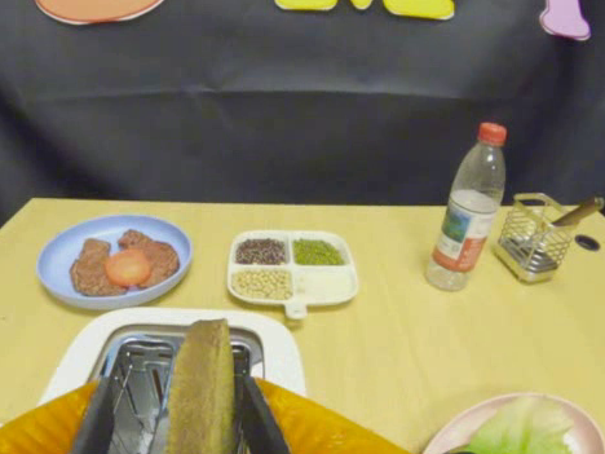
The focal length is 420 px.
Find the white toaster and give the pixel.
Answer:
[171, 347]

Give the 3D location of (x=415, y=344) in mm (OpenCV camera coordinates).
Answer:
(128, 144, 423)

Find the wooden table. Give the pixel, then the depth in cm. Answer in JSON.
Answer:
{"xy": [388, 347], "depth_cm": 41.8}

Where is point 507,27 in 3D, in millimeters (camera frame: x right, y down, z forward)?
(466, -445, 693)

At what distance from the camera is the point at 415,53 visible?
2.312 feet

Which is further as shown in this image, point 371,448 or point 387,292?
point 387,292

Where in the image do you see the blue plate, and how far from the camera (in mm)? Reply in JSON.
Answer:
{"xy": [78, 243], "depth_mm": 492}

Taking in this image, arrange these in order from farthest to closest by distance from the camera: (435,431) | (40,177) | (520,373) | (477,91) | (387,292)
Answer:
1. (477,91)
2. (40,177)
3. (387,292)
4. (520,373)
5. (435,431)

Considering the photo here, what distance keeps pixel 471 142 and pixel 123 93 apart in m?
0.69

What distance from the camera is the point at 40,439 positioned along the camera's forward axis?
0.08 m

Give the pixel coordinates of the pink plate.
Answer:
(578,430)

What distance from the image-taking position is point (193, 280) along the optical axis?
19.42 inches

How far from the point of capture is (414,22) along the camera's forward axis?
26.59 inches

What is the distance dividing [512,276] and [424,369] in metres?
0.27

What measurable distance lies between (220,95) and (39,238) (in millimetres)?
410

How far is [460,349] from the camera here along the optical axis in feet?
1.36

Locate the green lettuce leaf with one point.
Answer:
(524,448)

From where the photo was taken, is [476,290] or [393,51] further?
[393,51]

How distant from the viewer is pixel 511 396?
328 millimetres

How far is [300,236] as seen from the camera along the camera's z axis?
0.59 meters

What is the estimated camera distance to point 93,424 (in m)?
0.10

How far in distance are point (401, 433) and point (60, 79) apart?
77.1cm
